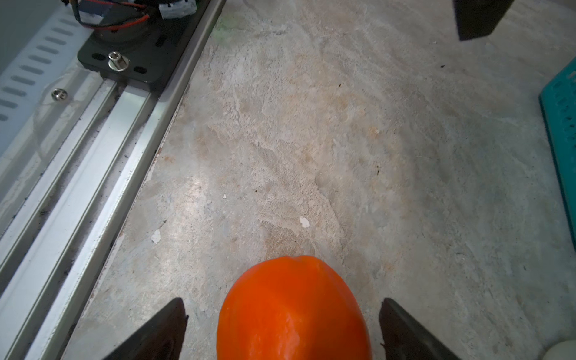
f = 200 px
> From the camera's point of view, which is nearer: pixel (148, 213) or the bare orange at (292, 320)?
The bare orange at (292, 320)
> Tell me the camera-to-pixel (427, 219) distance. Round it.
19 centimetres
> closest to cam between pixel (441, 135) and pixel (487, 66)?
Pixel (441, 135)
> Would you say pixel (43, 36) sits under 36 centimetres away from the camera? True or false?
True
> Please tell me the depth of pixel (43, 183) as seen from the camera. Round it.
14 centimetres
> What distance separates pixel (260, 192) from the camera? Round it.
17 centimetres
